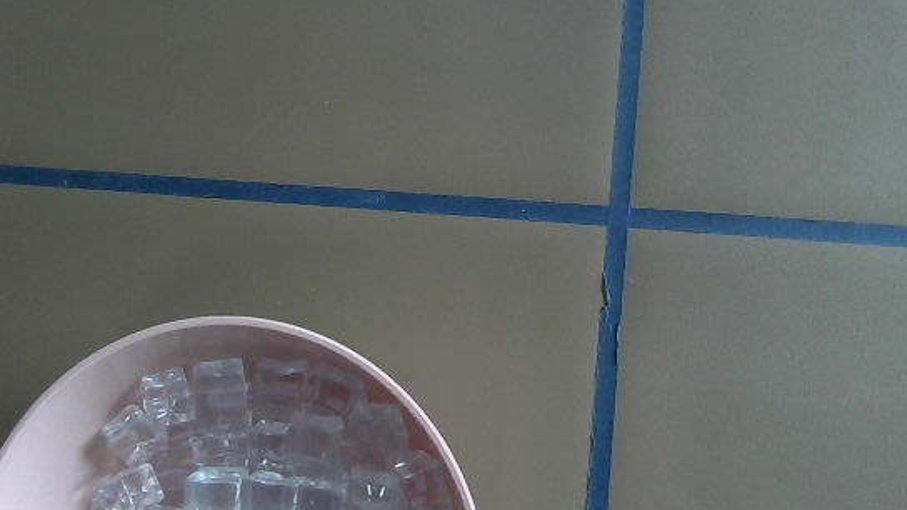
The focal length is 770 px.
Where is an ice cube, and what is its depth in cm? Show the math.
Position in the image: (165, 390)
Opposite edges: (161, 372), (172, 423)
Apparent size = sqrt((172 - 161)^2 + (423 - 372)^2) = 52 px
Actual size ≈ 2.3 cm
Depth = focal length * actual size / apparent size = 770 * 2.3 / 52 = 34.1 cm
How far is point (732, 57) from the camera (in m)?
0.381
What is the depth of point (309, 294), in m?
0.393
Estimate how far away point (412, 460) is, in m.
0.327
